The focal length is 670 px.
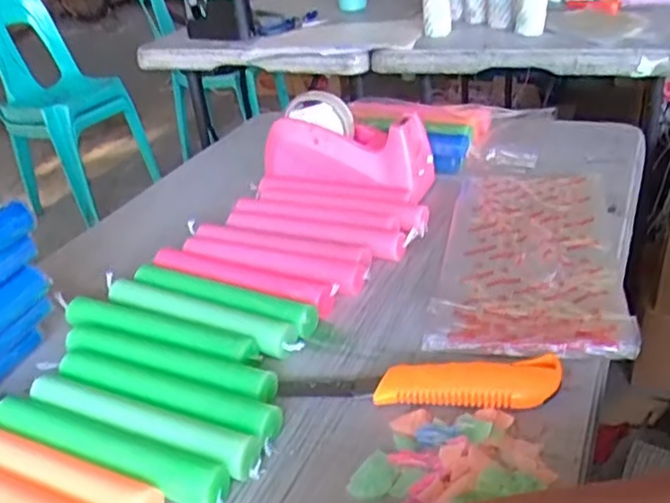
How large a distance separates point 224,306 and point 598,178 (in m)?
0.465

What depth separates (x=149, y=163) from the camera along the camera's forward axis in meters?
2.410

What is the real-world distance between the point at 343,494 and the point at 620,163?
0.577m

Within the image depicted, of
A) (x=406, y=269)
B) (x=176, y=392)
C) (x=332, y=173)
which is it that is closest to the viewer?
(x=176, y=392)

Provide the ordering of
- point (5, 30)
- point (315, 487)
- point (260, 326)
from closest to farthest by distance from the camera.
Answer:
point (315, 487) < point (260, 326) < point (5, 30)

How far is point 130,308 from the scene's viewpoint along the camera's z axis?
0.594 m

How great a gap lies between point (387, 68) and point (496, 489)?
3.410 feet

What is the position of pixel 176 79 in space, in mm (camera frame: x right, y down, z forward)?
(-606, -654, 2544)

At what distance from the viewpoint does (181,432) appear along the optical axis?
1.489 feet

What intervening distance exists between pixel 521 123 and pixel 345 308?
40.2 centimetres

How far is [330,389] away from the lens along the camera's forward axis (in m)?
0.505

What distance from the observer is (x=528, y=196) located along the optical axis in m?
0.727

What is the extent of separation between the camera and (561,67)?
4.266 ft

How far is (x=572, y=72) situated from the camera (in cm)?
134.4

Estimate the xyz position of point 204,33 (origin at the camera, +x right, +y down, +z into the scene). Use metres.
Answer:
(-0.301, -0.503, 1.544)

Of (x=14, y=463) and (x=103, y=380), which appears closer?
(x=14, y=463)

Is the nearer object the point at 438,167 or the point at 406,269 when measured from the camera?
the point at 406,269

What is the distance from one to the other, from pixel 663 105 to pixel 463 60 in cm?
64.9

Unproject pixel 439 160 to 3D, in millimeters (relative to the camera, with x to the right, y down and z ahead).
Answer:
(125, -109, 798)

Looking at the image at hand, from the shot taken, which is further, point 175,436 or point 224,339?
point 224,339

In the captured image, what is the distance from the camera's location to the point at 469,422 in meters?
0.449

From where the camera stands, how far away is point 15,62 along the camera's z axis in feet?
7.567

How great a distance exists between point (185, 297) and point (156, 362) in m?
0.085
